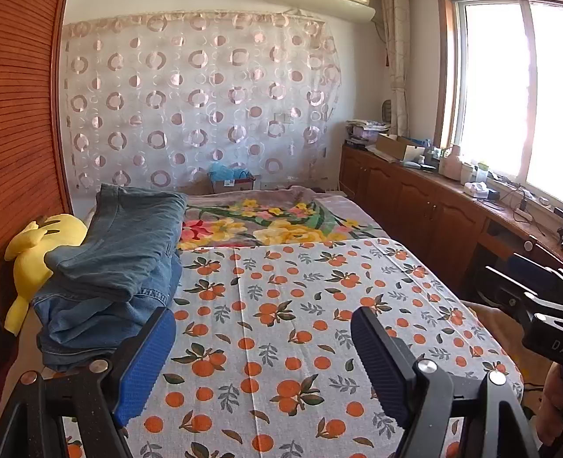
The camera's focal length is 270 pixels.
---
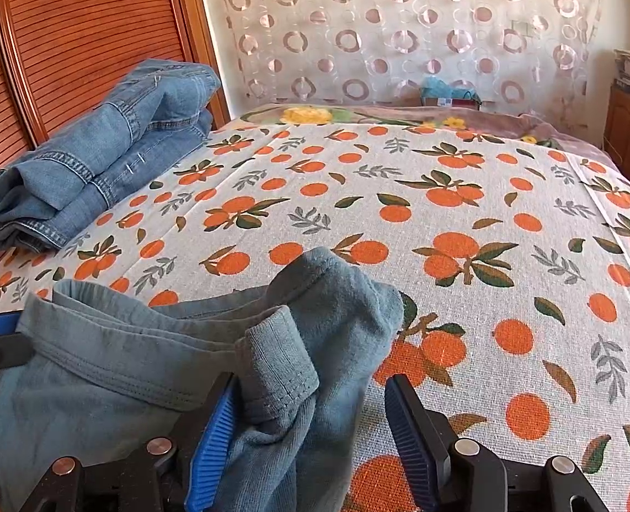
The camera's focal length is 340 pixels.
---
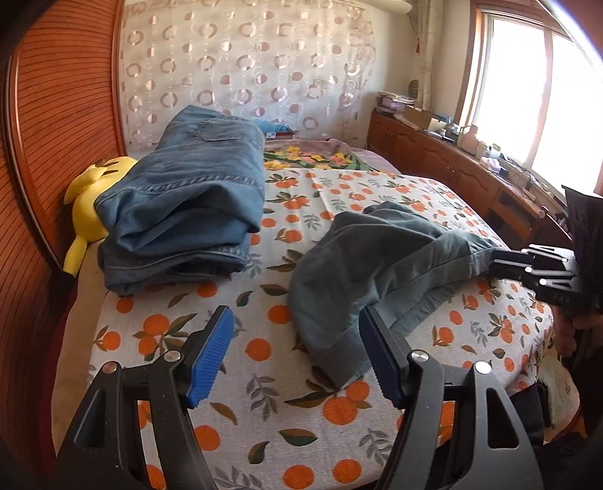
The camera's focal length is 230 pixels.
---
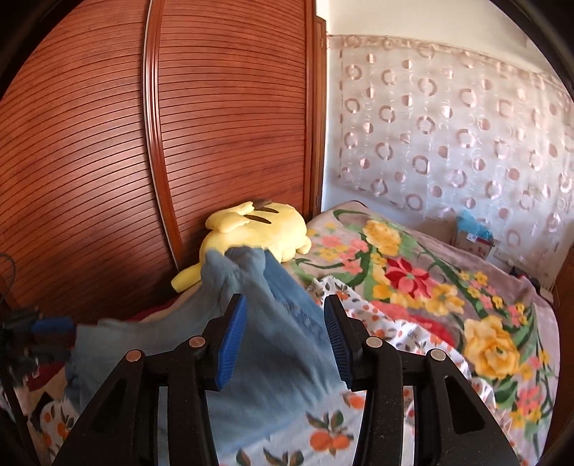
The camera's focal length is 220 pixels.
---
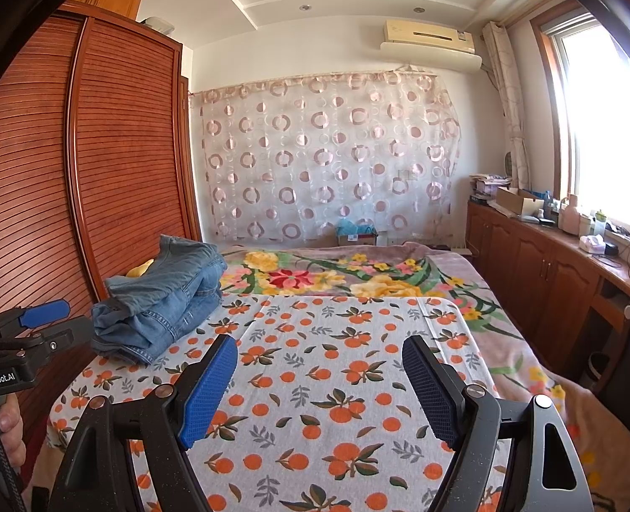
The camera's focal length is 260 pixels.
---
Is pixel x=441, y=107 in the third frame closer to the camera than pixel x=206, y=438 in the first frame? No.
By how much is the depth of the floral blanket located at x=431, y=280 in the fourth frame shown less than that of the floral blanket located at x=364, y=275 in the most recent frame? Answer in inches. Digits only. 20.9
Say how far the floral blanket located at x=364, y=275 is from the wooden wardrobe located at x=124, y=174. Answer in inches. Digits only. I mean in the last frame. 47.7
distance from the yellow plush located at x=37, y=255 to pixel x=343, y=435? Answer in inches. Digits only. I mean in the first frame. 31.1
